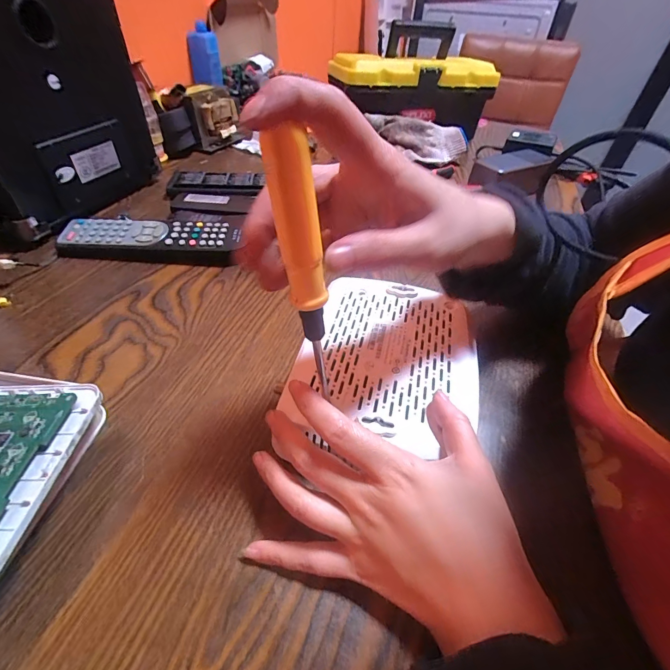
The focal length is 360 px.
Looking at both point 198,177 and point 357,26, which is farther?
point 357,26

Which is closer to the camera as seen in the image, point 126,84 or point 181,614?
point 181,614

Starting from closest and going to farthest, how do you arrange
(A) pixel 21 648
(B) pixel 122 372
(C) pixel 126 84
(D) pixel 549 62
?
(A) pixel 21 648 < (B) pixel 122 372 < (C) pixel 126 84 < (D) pixel 549 62

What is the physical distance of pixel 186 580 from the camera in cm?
18.7

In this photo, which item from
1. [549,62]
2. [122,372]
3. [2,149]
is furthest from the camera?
[549,62]

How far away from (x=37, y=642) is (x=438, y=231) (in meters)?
0.266

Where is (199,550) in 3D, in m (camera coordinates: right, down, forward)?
(-0.074, 0.118, 0.197)

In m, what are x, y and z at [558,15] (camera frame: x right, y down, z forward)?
(0.817, -1.166, 1.318)

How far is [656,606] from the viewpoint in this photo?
0.543 feet

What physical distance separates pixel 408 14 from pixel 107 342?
1.653 meters

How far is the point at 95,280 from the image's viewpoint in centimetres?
35.3

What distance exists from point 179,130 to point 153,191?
0.443ft

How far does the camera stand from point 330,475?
0.184m

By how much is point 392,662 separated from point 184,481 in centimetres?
14.6

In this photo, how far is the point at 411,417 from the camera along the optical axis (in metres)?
0.226

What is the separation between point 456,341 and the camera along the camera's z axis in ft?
0.902

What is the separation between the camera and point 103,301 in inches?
13.07

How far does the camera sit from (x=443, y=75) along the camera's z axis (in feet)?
2.080

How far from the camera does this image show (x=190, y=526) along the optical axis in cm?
20.6

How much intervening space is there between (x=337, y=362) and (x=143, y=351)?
0.162 metres

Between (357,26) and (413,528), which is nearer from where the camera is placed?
(413,528)

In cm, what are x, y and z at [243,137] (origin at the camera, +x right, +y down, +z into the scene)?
(-16.3, -35.3, 64.5)

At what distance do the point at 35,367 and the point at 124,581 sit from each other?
0.587 ft
